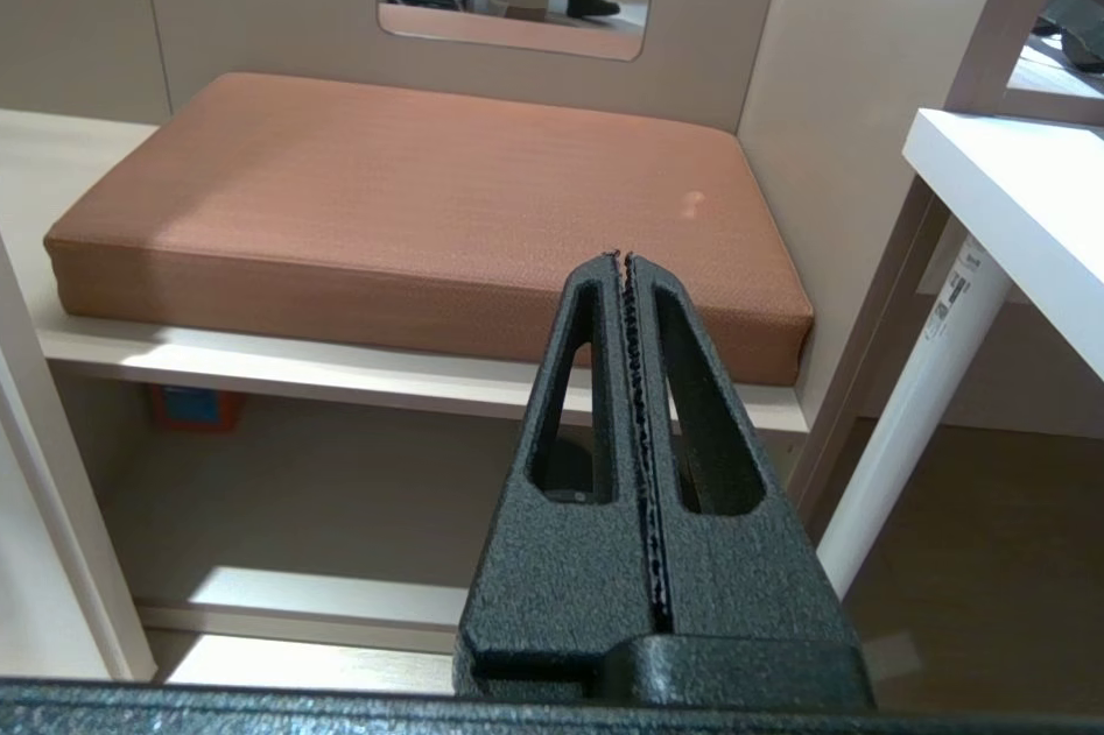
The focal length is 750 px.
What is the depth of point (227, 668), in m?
0.878
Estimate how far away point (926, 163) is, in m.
0.481
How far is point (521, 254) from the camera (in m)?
0.686
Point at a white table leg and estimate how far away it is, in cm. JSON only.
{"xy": [971, 296], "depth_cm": 49.5}
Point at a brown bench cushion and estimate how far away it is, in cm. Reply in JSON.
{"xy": [335, 212], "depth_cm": 70.4}
